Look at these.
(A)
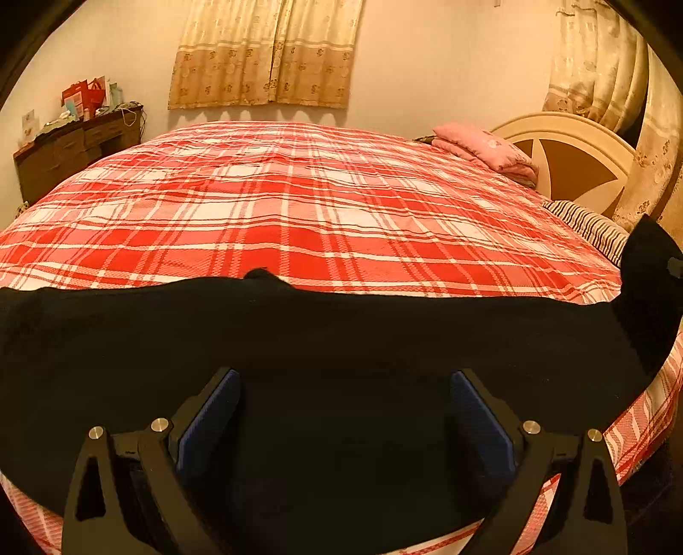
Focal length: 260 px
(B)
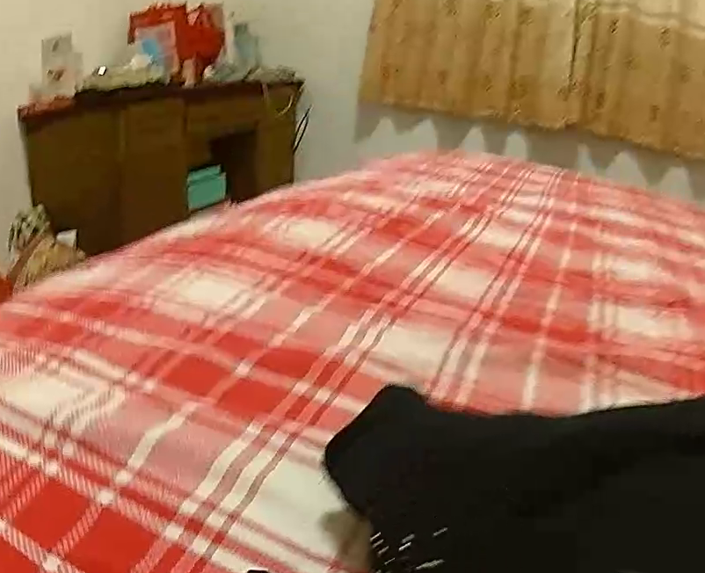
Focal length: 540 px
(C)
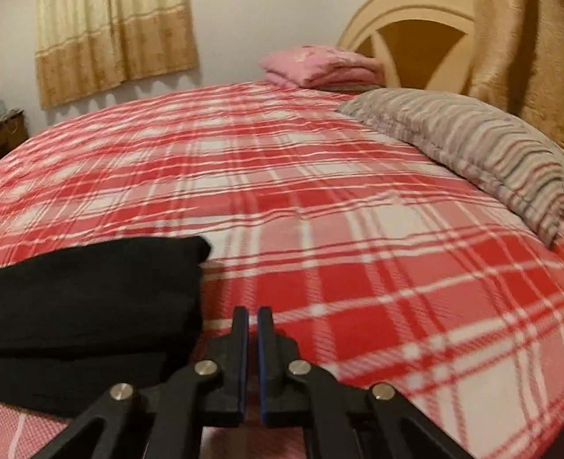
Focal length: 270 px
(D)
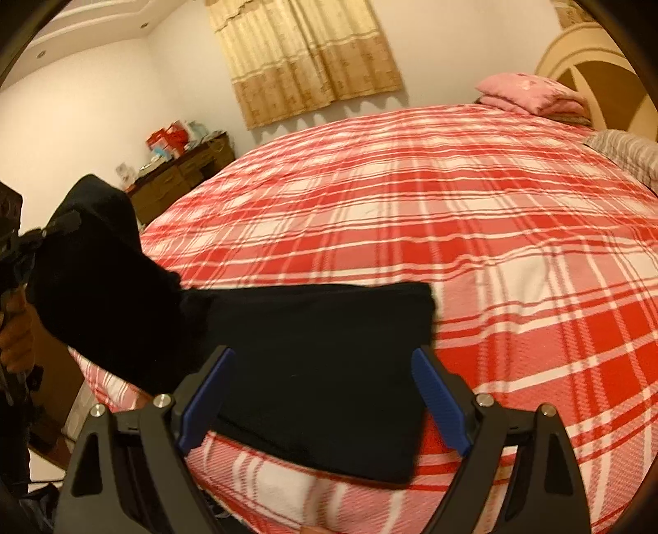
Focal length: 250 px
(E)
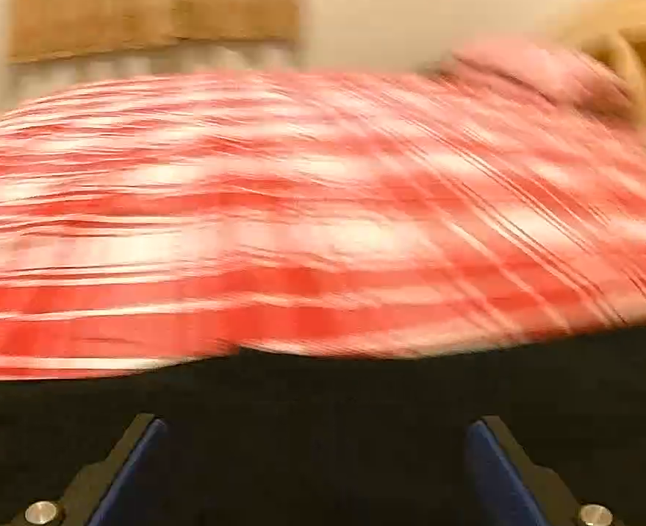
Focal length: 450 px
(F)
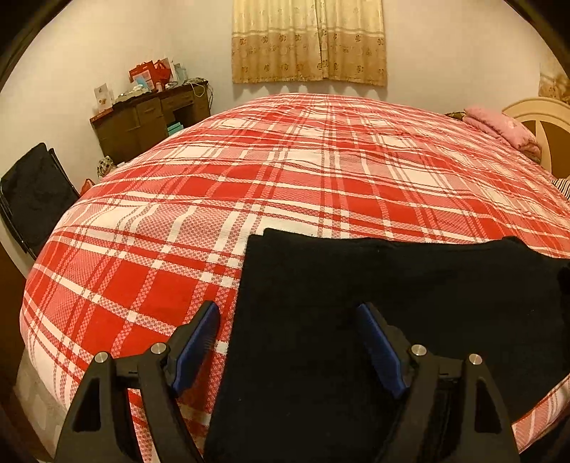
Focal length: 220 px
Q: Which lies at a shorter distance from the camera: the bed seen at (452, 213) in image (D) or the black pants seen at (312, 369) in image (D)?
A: The black pants.
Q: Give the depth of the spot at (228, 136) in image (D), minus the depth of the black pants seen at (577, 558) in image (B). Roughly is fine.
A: 86in.
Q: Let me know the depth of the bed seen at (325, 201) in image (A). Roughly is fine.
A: 12in.
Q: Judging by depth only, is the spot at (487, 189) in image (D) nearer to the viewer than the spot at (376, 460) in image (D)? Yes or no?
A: No.
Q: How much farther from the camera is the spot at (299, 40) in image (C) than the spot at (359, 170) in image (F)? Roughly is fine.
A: 65in.
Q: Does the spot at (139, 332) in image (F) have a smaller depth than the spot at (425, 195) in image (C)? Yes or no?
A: Yes.
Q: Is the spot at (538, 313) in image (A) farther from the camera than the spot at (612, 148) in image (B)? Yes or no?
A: No.
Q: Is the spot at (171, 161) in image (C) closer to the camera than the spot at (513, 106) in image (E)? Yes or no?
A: Yes.
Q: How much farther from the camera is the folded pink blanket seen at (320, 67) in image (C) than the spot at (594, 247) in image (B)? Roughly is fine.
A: 10in.
